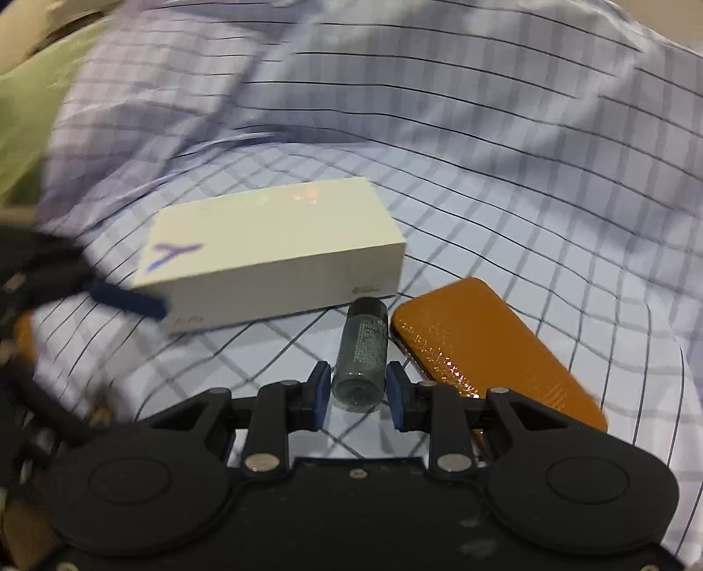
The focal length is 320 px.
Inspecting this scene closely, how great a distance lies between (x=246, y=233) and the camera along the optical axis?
0.697 feet

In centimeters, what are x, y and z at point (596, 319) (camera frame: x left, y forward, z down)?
(-20.8, 23.4, 2.8)

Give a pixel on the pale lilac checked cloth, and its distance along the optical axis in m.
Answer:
[482,131], 0.333 m

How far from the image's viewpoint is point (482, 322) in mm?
208

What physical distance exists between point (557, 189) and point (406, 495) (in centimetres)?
35.8

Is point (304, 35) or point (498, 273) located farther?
point (304, 35)

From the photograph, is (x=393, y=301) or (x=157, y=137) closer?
(x=393, y=301)

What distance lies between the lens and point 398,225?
0.318 meters

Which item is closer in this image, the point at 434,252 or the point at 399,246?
the point at 399,246

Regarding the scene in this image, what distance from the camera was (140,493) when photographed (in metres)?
0.039

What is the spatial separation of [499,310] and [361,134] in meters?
0.317

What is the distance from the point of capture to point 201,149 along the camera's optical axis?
38.6 centimetres

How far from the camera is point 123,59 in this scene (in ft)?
0.936

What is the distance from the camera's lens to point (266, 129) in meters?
0.429

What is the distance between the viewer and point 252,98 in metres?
0.414

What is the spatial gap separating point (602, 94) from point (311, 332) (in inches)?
13.98

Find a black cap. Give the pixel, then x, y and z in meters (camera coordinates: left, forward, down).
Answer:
(367, 307), at (-0.004, 0.205, 0.012)

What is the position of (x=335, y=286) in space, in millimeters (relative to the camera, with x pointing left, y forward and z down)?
(17, 219, -1)

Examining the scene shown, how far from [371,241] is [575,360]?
0.582 feet
